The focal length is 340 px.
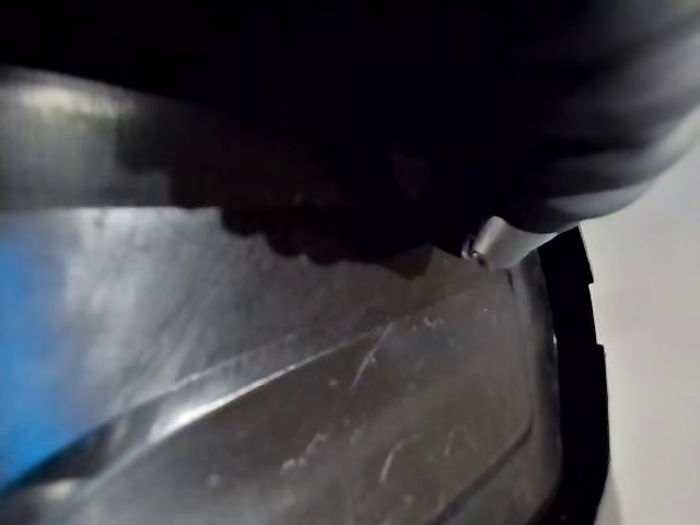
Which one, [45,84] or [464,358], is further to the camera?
[464,358]

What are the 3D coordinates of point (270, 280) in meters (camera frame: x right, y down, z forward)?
(-0.018, 0.000, 0.071)

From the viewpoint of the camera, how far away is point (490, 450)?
0.12 meters

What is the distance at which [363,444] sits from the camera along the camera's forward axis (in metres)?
0.09

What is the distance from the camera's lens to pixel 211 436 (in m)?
0.06

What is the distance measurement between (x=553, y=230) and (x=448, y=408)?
0.07 meters

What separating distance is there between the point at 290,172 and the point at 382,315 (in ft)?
0.14

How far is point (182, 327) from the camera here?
0.06 meters

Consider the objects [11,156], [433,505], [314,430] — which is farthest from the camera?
[433,505]

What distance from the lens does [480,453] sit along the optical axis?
119 mm

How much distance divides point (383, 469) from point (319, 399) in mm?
29

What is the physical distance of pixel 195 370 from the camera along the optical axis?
0.202 ft

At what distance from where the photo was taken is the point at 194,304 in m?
0.06

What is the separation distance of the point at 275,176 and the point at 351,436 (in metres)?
0.06

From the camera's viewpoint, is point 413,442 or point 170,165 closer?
point 170,165

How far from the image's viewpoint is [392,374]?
9.2 cm

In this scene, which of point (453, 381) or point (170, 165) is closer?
point (170, 165)

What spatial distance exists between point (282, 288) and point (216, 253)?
0.01 meters

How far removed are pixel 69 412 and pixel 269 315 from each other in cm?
3.4

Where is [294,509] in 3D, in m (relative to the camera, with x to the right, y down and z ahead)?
(-0.013, 0.048, 0.072)

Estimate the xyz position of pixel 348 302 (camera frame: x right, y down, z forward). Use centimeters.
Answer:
(-0.2, 0.5, 8.4)

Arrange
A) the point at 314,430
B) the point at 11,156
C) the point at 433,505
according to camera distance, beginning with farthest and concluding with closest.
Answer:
1. the point at 433,505
2. the point at 314,430
3. the point at 11,156

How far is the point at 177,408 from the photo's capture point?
59mm
